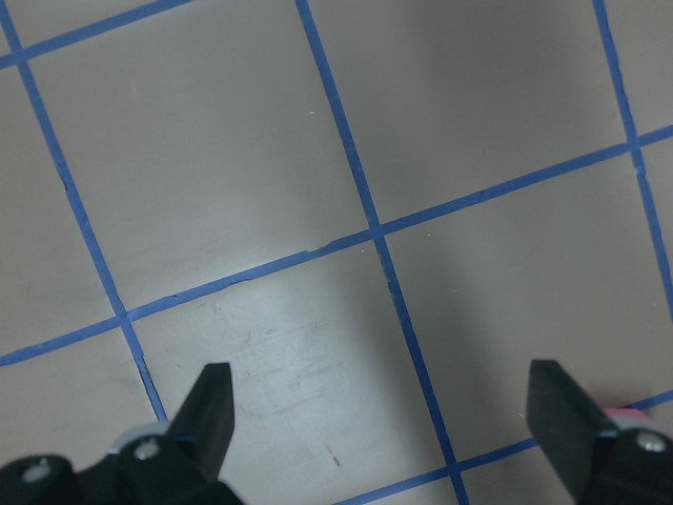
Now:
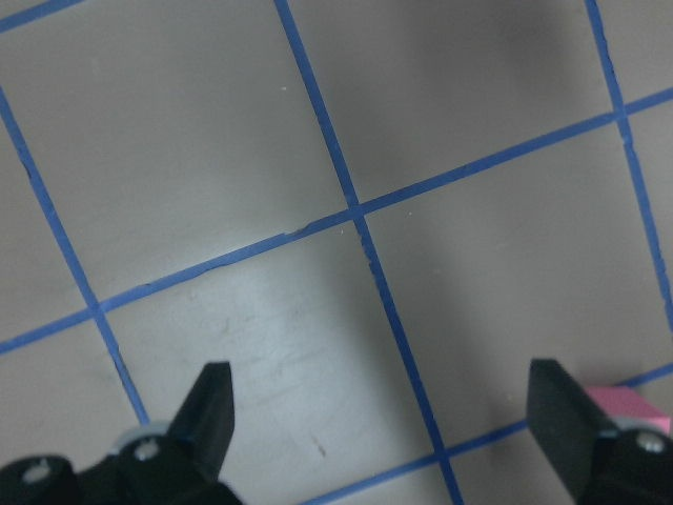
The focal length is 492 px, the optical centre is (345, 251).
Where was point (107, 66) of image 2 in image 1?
[144, 87]
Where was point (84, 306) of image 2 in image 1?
[112, 315]
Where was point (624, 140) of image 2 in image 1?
[637, 170]
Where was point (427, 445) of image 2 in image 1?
[439, 459]
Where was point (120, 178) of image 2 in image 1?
[152, 193]
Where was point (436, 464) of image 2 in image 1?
[448, 477]
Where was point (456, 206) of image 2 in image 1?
[473, 229]
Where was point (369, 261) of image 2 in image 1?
[388, 279]
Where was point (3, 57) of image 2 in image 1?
[46, 76]
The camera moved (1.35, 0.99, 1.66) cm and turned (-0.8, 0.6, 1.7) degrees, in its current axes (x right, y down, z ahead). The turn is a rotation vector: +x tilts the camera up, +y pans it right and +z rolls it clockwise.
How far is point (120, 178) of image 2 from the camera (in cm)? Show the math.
Match in image 1: (152, 193)
Lens distortion: small
Without the rotation = (152, 193) rotated by (0.8, -0.6, -1.7) degrees = (144, 192)
Parallax in x = 144 - 120 = 24 px
Pixels from centre = 144 - 345 = -201 px
Depth = (focal length · move right - pixels from centre · move ahead) / parallax = (492 · 1.35 - (-201) · 1.66) / 24 = (664.2 - (-333.66)) / 24 = 997.86 / 24 = 41.6 cm
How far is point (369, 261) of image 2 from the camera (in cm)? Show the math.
Match in image 1: (388, 279)
Lens distortion: small
Without the rotation = (388, 279) rotated by (0.8, -0.6, -1.7) degrees = (383, 271)
Parallax in x = 383 - 369 = 14 px
Pixels from centre = 383 - 345 = 38 px
Depth = (focal length · move right - pixels from centre · move ahead) / parallax = (492 · 1.35 - 38 · 1.66) / 14 = (664.2 - 63.08) / 14 = 601.12 / 14 = 42.9 cm
